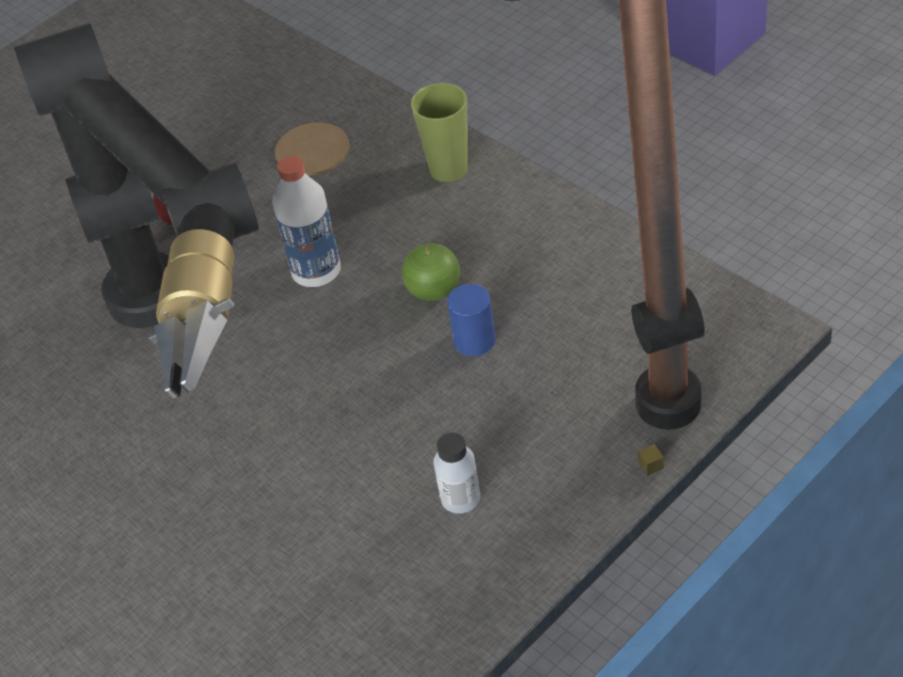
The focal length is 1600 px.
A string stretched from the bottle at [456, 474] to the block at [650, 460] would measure 0.21 m.
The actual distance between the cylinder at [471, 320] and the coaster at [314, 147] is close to 0.44 m.
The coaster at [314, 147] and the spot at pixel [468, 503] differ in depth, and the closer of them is the spot at pixel [468, 503].
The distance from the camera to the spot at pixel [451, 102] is 2.03 m.
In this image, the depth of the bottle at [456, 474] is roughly 1.67 m.
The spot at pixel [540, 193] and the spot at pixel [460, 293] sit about 0.26 m from each other.
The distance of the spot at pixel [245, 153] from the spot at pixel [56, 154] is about 0.27 m.
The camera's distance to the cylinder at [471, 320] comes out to 1.82 m.
